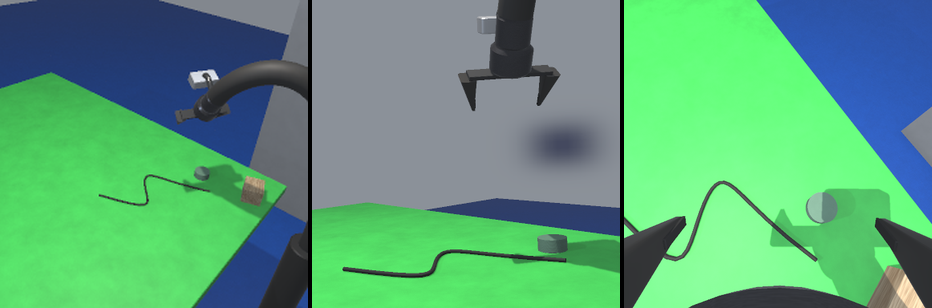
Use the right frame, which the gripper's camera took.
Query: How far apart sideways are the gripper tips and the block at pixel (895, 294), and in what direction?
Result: Right by 0.146 m.
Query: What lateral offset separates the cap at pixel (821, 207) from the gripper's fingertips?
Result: Right by 0.064 m.
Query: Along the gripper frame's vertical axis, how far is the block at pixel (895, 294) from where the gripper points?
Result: Down by 0.177 m.
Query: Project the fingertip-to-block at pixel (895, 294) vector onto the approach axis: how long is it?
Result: Around 0.109 m.
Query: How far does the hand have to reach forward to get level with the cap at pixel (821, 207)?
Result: Around 0.193 m.
